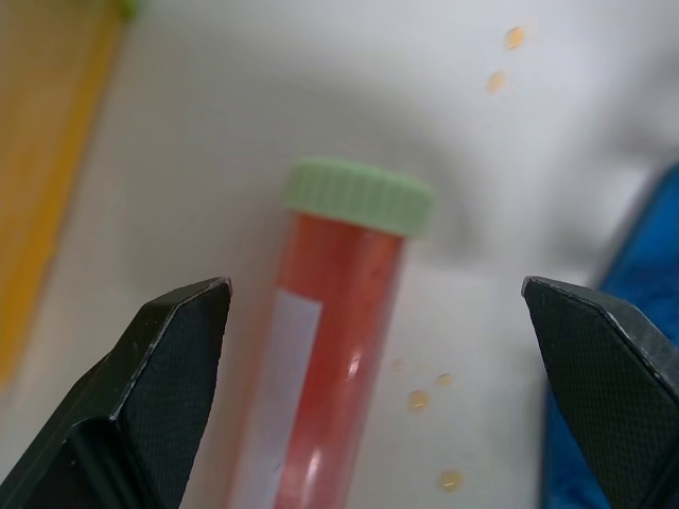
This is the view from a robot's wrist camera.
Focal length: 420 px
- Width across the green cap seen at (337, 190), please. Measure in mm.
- 14 mm
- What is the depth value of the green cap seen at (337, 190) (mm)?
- 95 mm
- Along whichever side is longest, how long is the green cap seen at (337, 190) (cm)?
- 3.8 cm
